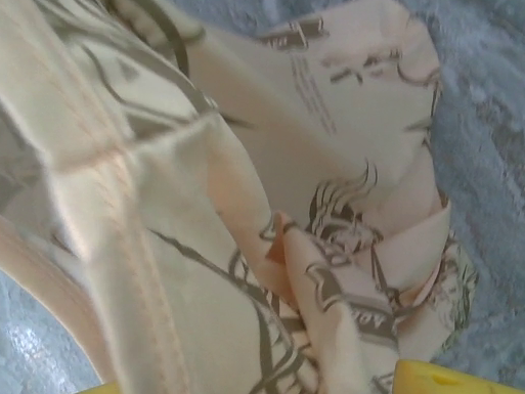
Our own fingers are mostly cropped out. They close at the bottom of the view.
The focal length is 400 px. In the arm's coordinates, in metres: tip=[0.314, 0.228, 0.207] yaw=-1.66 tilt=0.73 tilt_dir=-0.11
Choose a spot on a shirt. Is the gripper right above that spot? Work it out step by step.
Shirt: at (296, 293)
Going straight down, the gripper lands at: (290, 379)
Offset right in the picture ~ 0.003 m
Offset up in the picture ~ 0.026 m
Picture right, in the arm's axes = (cos(yaw), sin(yaw)) = (cos(-1.66), sin(-1.66)) = (-0.089, -0.996)
Picture up, in the arm's axes = (-sin(yaw), cos(yaw)) = (0.996, -0.089)
Move = offset right * picture right + offset up * picture up = 0.003 * (-0.089, -0.996) + 0.026 * (0.996, -0.089) = (0.026, -0.005) m
Goal = tip + move = (0.314, 0.228) + (0.026, -0.005) = (0.340, 0.223) m
Distance to move = sqrt(0.026**2 + (-0.005)**2) = 0.026 m
Lined up (within 0.02 m)? 0.026 >= 0.02, so no
